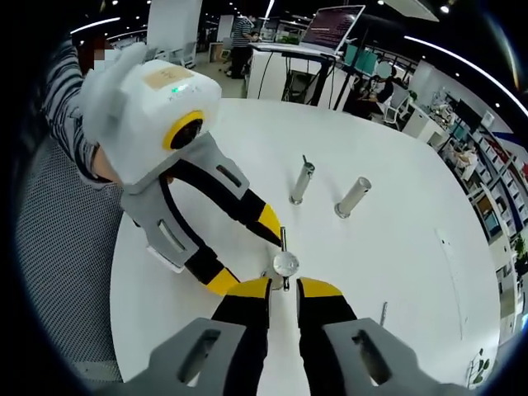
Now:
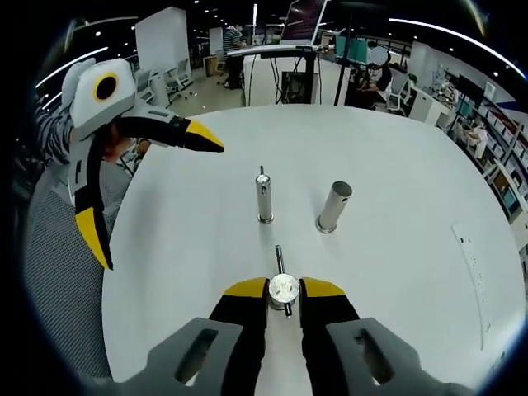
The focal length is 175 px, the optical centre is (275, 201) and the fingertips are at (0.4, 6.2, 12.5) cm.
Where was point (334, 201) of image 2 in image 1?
[356, 191]
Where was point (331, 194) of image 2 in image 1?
[355, 185]
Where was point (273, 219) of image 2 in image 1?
[302, 201]
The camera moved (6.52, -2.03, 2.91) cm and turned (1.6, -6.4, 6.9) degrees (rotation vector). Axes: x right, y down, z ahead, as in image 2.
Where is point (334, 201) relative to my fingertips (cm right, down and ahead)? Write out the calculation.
Match in image 1: (356, 191)
Lens distortion: too large to triangulate
Depth ≈ 15.9 cm
Right of the camera ≈ 5.6 cm
Down from the camera ≈ 0.0 cm
From the fingertips = (right, down, depth) - fingertips = (5.6, 0.0, 15.9) - (0.4, 6.2, 12.5) = (5.2, -6.2, 3.4) cm
If I closed now, would that point be between the fingertips? no
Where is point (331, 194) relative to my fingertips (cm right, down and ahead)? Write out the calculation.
Match in image 1: (355, 185)
Lens distortion: too large to triangulate
Depth ≈ 16.0 cm
Right of the camera ≈ 5.3 cm
Down from the camera ≈ -0.7 cm
From the fingertips = (right, down, depth) - fingertips = (5.3, -0.7, 16.0) - (0.4, 6.2, 12.5) = (4.9, -6.9, 3.5) cm
If I closed now, would that point be between the fingertips? no
